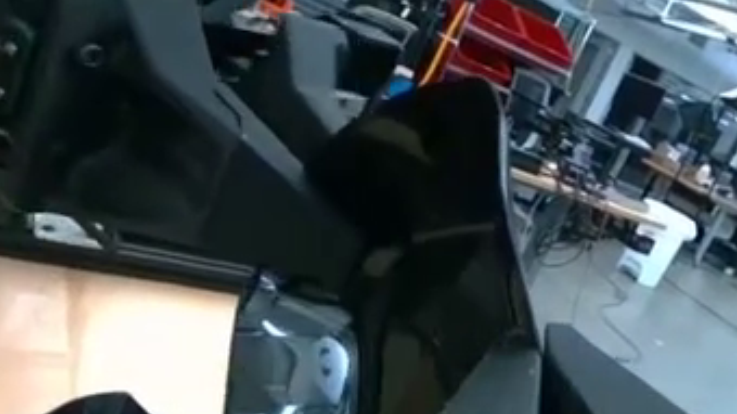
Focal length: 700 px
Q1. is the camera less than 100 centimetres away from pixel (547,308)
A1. no

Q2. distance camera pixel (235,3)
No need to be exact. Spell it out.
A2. twenty-one centimetres

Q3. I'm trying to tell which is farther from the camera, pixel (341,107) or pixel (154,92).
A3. pixel (341,107)

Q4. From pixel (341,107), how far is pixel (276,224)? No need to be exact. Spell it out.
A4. six centimetres

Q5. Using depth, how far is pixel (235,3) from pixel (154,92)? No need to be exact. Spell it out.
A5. six centimetres

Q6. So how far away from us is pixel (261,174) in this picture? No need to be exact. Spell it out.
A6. fifteen centimetres

